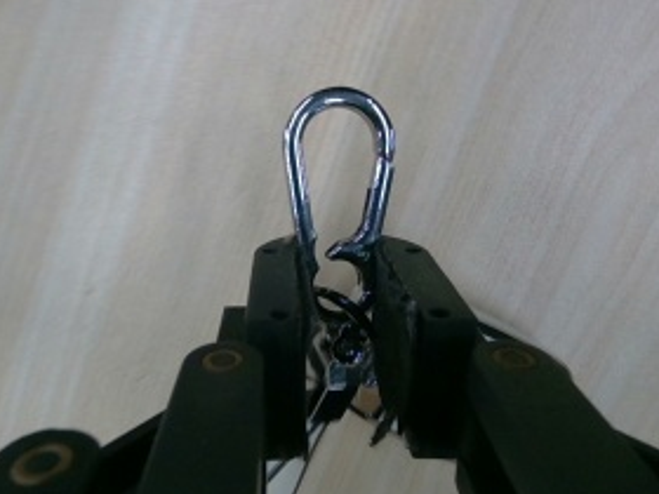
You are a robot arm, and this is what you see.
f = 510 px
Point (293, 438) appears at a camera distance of 0.082 m.
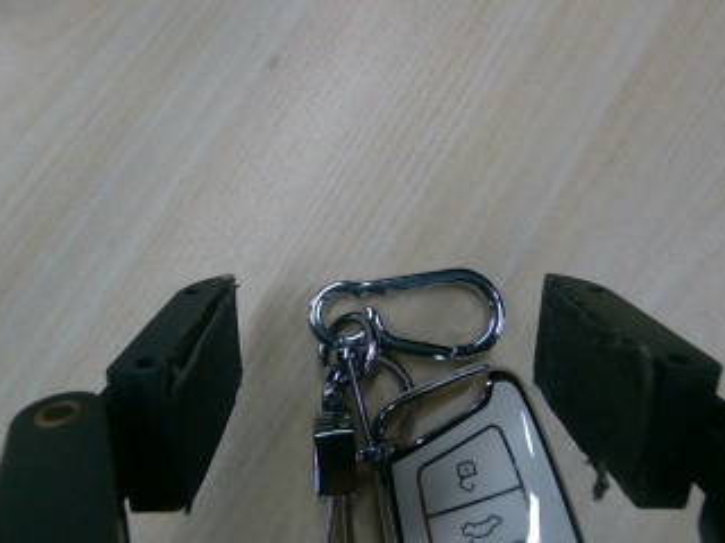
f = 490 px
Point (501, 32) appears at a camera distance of 0.129 m.
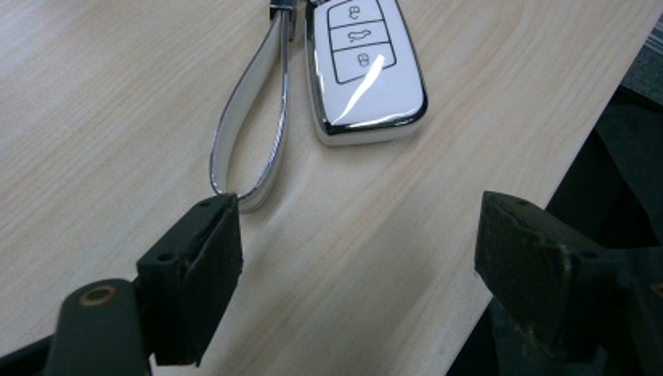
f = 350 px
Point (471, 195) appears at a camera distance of 0.128 m.
